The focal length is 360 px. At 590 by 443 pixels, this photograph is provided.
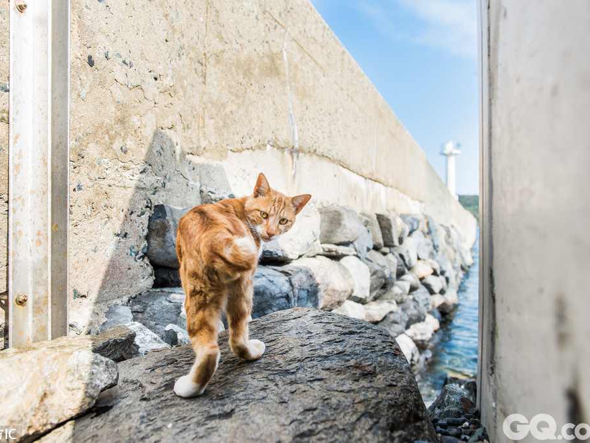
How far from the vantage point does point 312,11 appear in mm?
2921

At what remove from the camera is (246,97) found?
7.15 ft

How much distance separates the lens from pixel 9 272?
1.14 meters

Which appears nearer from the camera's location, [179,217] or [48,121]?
[48,121]

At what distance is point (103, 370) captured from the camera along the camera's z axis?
3.16 feet

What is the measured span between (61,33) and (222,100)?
0.84 metres

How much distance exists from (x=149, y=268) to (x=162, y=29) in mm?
1065

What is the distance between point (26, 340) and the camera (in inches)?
45.4

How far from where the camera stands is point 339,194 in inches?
134

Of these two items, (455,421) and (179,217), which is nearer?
(455,421)

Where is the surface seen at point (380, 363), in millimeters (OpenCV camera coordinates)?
(241, 402, 1037)

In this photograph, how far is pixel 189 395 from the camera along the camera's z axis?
0.94 metres

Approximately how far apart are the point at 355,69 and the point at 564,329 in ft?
11.8

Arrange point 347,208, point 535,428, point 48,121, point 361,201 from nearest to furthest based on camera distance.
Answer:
point 535,428 < point 48,121 < point 347,208 < point 361,201

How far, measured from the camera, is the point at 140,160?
5.00 ft

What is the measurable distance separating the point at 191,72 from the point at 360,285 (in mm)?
2020

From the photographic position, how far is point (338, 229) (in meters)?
2.94

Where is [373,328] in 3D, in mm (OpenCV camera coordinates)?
(279, 382, 1301)

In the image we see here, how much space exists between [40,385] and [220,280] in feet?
1.66

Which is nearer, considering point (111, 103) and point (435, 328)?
point (111, 103)

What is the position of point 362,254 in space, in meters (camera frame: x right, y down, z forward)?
(0.62, 0.31, 3.35)

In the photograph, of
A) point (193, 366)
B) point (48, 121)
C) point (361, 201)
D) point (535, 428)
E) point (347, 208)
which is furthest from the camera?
point (361, 201)

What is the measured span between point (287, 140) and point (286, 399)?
1971 millimetres
